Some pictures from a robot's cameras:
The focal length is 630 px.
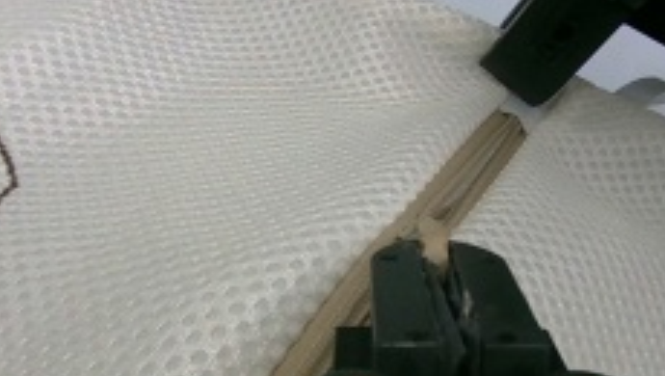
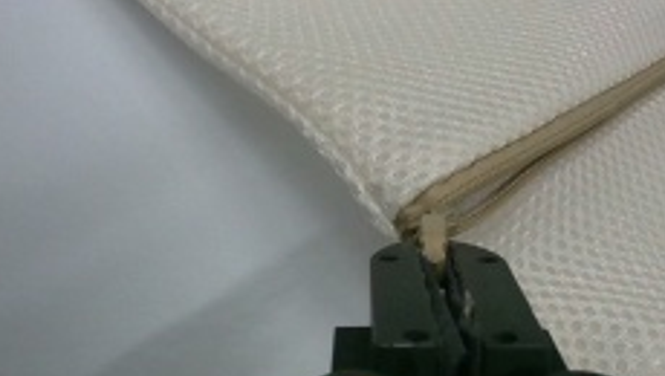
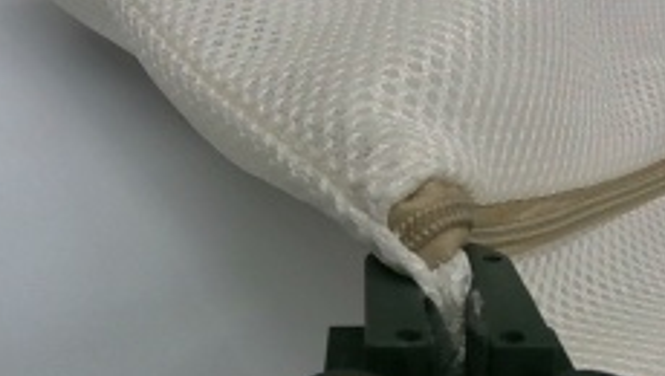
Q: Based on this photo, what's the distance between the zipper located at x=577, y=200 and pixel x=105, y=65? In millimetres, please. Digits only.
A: 171
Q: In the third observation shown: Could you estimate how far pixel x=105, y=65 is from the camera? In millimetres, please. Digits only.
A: 239
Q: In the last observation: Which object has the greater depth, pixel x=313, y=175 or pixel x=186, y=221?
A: pixel x=186, y=221
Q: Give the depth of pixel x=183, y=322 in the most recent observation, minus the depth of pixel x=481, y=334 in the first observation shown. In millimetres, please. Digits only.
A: 87
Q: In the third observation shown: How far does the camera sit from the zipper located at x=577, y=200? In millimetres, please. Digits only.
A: 178
